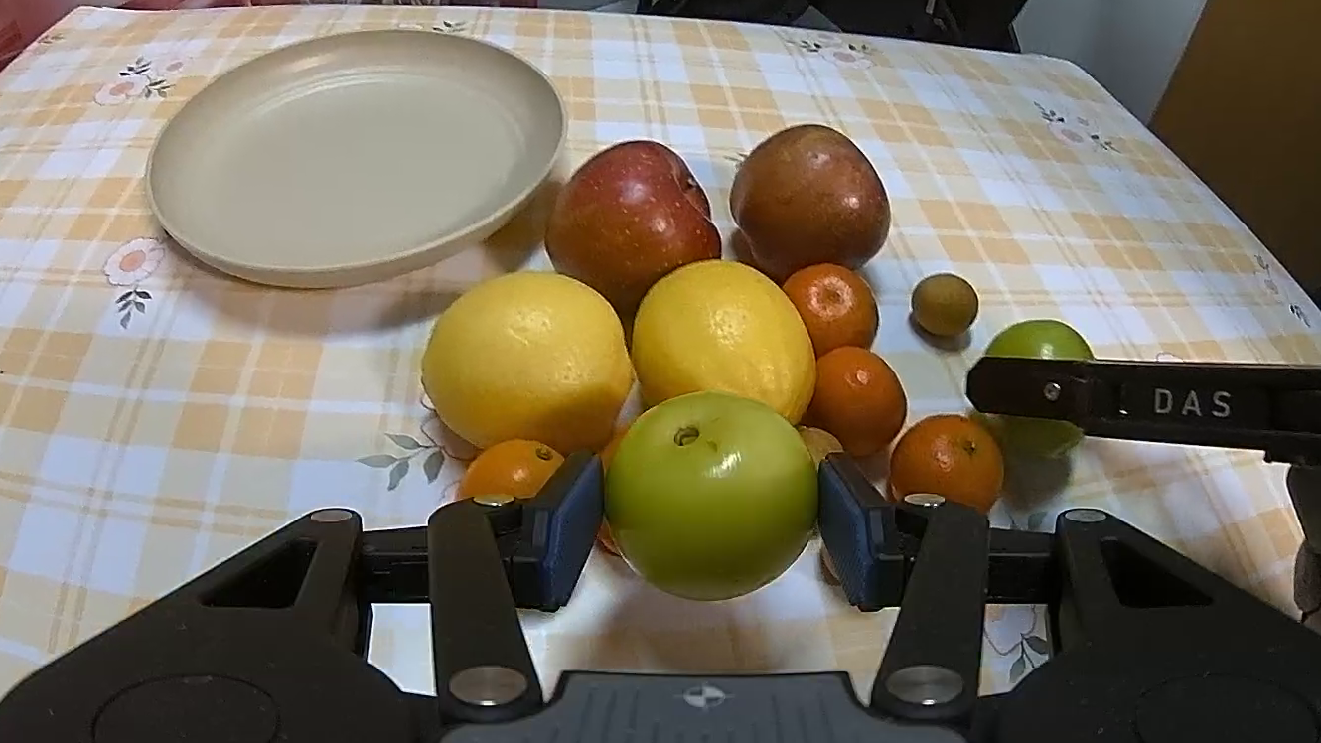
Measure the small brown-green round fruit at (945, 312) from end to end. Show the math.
Actual span ≈ 2.6 cm
Endpoints: (945, 273), (945, 336)
Apparent span = 336 − 273 = 63 px
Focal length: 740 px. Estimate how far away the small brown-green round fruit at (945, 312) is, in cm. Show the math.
Depth = focal length × actual span ÷ apparent span = 740 × 2.6 ÷ 63 = 30.5 cm
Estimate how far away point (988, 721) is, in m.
0.055
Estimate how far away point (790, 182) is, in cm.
28.0
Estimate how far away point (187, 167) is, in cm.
27.8
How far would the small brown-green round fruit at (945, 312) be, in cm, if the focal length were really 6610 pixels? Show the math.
Depth = focal length × actual span ÷ apparent span = 6610 × 2.6 ÷ 63 = 272.8 cm
